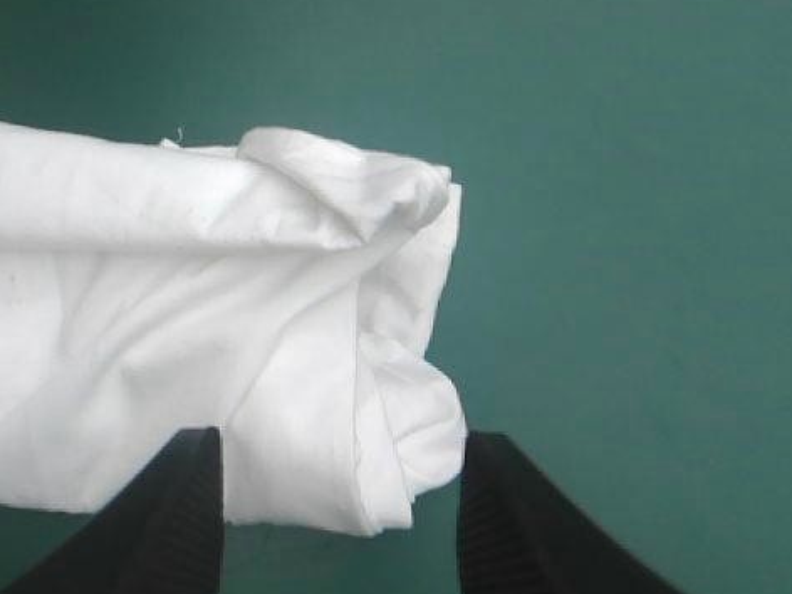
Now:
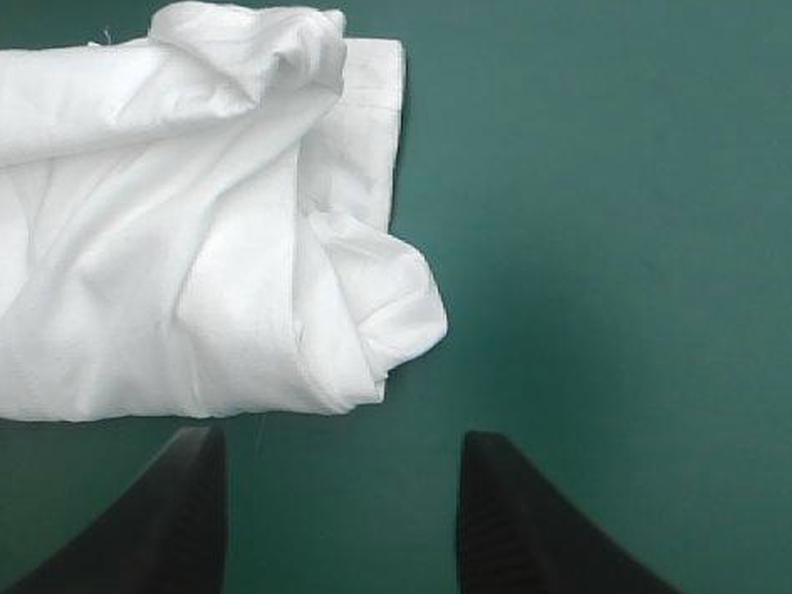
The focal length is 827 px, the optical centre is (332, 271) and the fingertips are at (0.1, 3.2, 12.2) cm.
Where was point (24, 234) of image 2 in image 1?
[58, 318]
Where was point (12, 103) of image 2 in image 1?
[86, 192]
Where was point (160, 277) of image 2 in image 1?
[221, 386]
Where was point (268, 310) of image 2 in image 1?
[328, 433]
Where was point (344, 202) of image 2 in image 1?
[388, 326]
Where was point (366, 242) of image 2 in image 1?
[408, 368]
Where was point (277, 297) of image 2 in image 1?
[338, 421]
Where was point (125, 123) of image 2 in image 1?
[217, 236]
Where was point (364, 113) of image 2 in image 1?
[421, 247]
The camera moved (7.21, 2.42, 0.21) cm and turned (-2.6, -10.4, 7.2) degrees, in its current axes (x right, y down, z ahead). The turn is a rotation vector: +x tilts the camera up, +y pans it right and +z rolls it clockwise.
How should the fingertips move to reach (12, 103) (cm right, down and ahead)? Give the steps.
Match in image 1: (86, 192)
Lens distortion: small
With the camera's turn undone = (86, 192) rotated by (2.6, 10.4, -7.2) degrees = (232, 179)
Parallax in x = 232 - 12 = 220 px
Pixels from centre = 232 - 332 = -100 px
Depth = (focal length · move right - pixels from centre · move ahead) / parallax = (827 · 7.21 - (-100) · 0.21) / 220 = (5962.67 - (-21)) / 220 = 5983.67 / 220 = 27.2 cm
Right of the camera = (x - centre x) · depth / focal length = (12 - 332) · 27.2 / 827 = -10.5 cm
Down from the camera = (y - centre y) · depth / focal length = (103 - 271) · 27.2 / 827 = -5.5 cm
Offset = (right, down, depth) - fingertips = (-10.5, -5.5, 27.2) - (0.1, 3.2, 12.2) = (-10.6, -8.7, 15.0) cm
Between the fingers? no
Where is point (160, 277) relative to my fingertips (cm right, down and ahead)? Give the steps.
Match in image 1: (221, 386)
Lens distortion: small
With the camera's turn undone = (221, 386) rotated by (2.6, 10.4, -7.2) degrees = (384, 351)
Parallax in x = 384 - 160 = 224 px
Pixels from centre = 384 - 332 = 52 px
Depth = (focal length · move right - pixels from centre · move ahead) / parallax = (827 · 7.21 - 52 · 0.21) / 224 = (5962.67 - 10.92) / 224 = 5951.75 / 224 = 26.6 cm
Right of the camera = (x - centre x) · depth / focal length = (160 - 332) · 26.6 / 827 = -5.5 cm
Down from the camera = (y - centre y) · depth / focal length = (277 - 271) · 26.6 / 827 = 0.2 cm
Offset = (right, down, depth) - fingertips = (-5.5, 0.2, 26.6) - (0.1, 3.2, 12.2) = (-5.6, -3.0, 14.4) cm
Between the fingers? no
